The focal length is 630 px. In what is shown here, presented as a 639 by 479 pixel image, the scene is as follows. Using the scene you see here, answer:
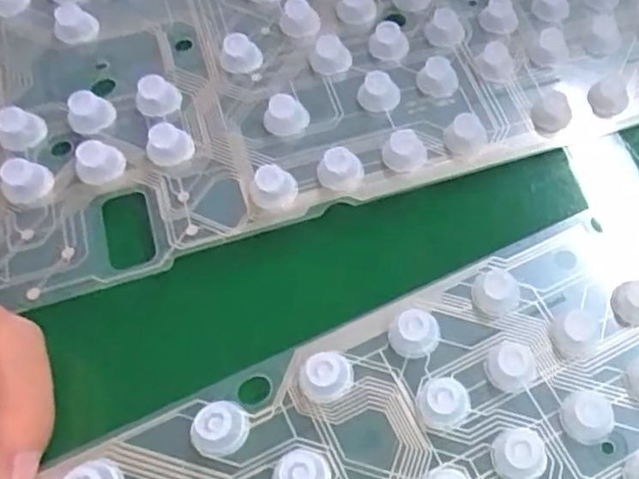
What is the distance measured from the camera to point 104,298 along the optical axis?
174 millimetres

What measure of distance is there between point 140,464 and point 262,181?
0.247 feet

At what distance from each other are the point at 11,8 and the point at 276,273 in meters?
0.122

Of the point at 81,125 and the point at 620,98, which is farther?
the point at 81,125

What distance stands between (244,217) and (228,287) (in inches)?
0.76

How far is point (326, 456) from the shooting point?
0.139 metres

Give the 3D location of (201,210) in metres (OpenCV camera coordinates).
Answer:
(-0.030, -0.007, 0.179)

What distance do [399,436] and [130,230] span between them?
89mm

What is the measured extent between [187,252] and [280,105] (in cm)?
4.9

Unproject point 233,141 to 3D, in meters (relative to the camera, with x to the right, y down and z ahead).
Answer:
(-0.023, -0.027, 0.188)

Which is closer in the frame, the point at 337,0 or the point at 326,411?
the point at 326,411

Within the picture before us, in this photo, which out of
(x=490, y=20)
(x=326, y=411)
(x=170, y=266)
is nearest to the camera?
(x=326, y=411)

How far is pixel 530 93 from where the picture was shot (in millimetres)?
183

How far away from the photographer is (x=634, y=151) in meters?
0.171

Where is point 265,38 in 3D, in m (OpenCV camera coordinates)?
(-0.015, -0.061, 0.209)

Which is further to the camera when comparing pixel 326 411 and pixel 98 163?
pixel 98 163

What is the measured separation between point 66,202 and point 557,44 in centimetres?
14.8

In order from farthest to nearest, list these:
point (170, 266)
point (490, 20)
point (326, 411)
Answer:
1. point (490, 20)
2. point (170, 266)
3. point (326, 411)

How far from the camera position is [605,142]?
0.172 meters

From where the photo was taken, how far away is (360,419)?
14.2cm

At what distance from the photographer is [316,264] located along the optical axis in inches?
7.04

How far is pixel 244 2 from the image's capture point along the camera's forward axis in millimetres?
218

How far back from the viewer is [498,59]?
0.621 ft
